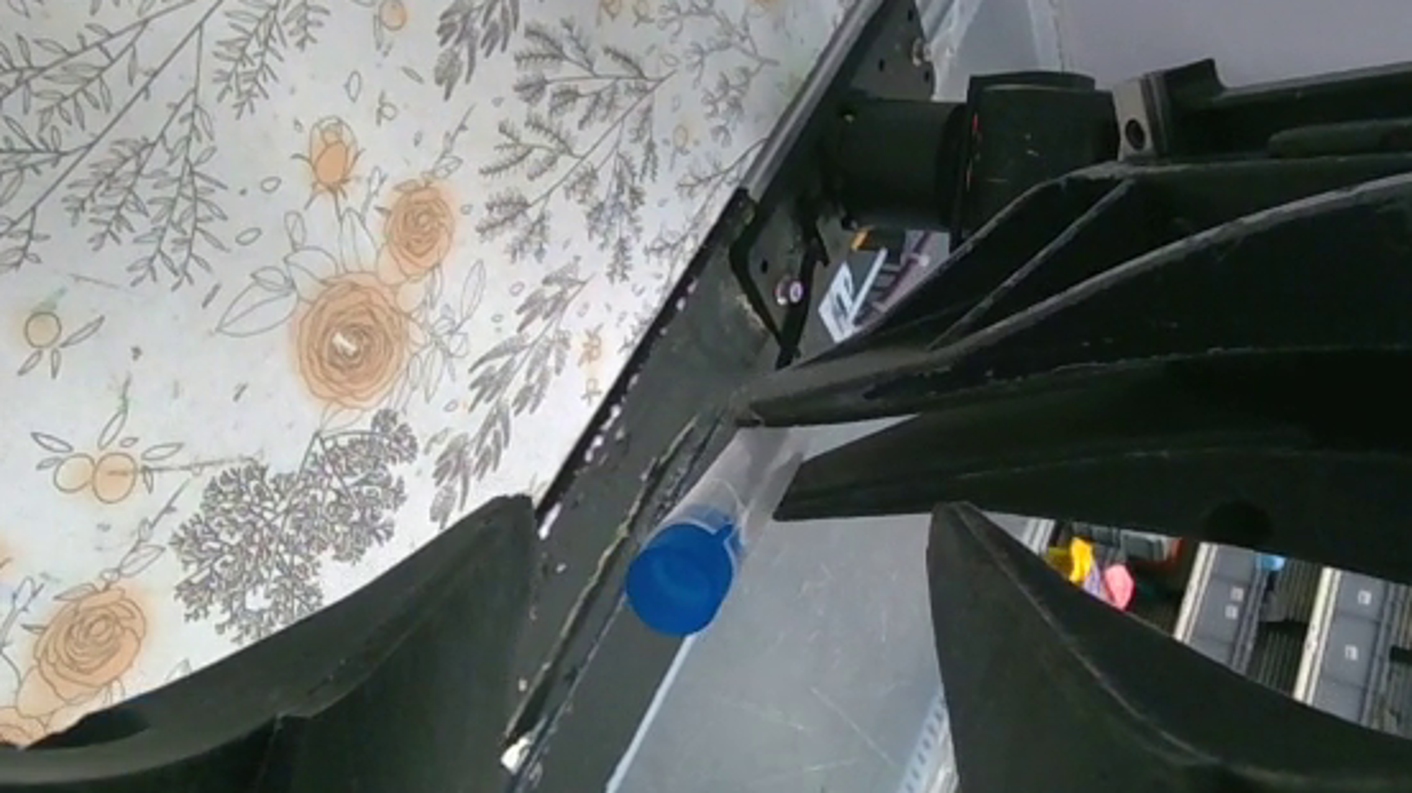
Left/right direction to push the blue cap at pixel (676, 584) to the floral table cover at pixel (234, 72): left.
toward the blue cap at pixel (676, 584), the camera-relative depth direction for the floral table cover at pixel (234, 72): closer
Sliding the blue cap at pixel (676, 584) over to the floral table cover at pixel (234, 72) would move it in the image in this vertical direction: up.
